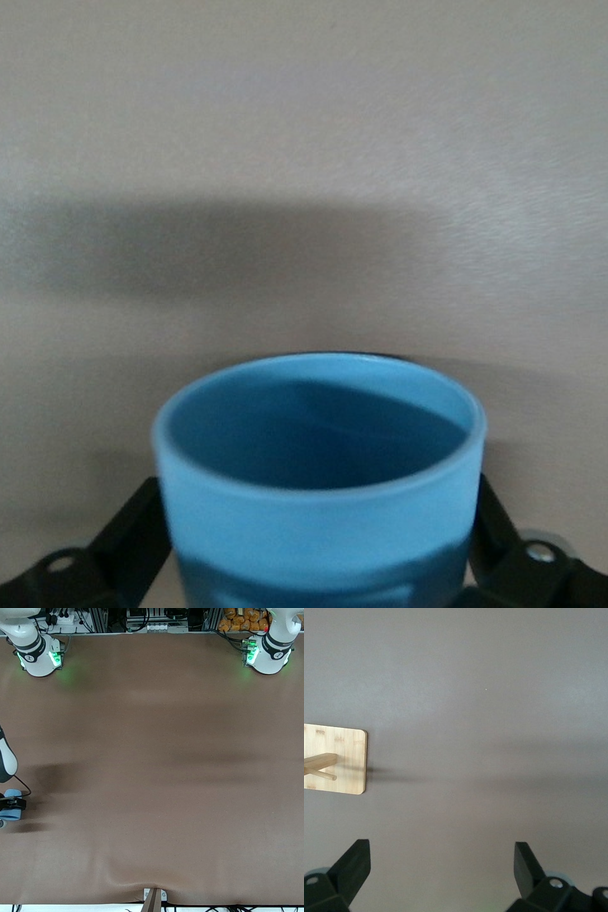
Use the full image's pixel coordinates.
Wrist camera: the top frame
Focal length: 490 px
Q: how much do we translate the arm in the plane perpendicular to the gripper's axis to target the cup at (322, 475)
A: 0.2 cm right, then 0.5 cm up
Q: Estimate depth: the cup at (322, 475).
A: around 15.9 cm
